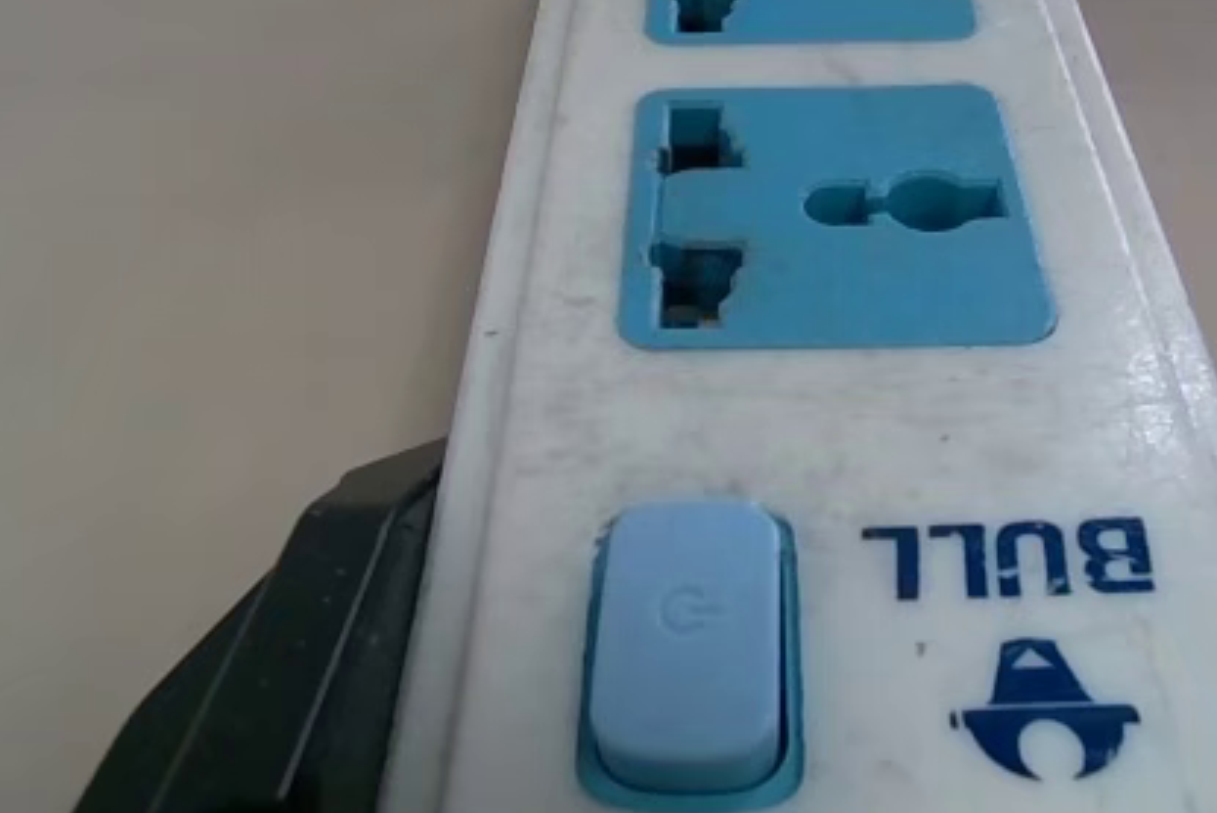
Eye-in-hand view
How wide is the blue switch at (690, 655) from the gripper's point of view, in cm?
1.2 cm
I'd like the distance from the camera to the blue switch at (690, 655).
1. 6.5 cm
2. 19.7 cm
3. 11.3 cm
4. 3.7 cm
1.
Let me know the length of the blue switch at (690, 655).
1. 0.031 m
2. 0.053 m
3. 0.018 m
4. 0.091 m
3.
